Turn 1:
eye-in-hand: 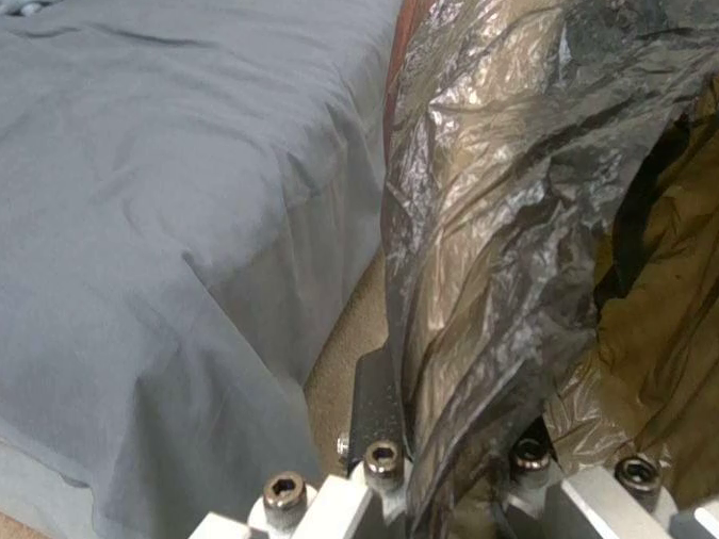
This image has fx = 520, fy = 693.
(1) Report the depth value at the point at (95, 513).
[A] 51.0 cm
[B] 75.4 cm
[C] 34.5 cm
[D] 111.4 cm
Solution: [C]
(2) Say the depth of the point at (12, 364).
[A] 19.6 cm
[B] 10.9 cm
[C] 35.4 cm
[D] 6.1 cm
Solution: [C]
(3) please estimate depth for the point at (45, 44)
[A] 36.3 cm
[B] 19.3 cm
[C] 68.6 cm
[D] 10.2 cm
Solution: [C]
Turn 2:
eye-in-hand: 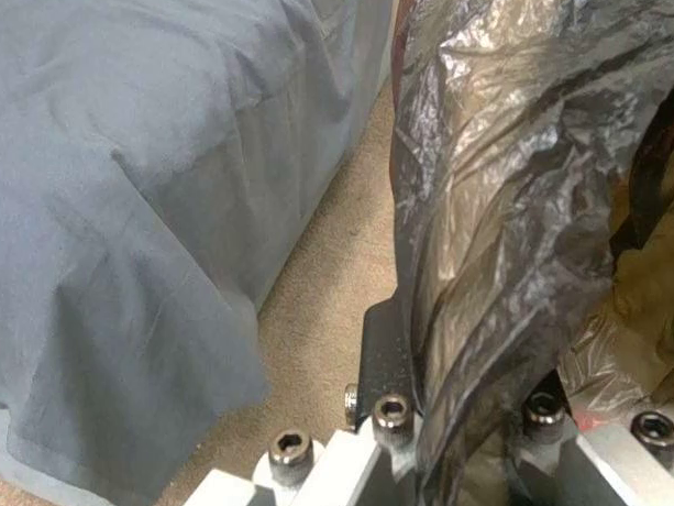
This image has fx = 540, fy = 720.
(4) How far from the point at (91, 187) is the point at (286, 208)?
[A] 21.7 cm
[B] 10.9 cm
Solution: [A]
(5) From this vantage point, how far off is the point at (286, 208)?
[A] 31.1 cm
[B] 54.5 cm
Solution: [B]
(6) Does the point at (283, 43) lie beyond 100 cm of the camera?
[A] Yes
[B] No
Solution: [B]
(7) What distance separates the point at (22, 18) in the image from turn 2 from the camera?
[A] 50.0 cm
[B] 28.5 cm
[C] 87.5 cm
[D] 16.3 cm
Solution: [A]
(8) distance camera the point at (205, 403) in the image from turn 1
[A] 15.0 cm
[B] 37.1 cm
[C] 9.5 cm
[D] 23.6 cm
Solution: [B]
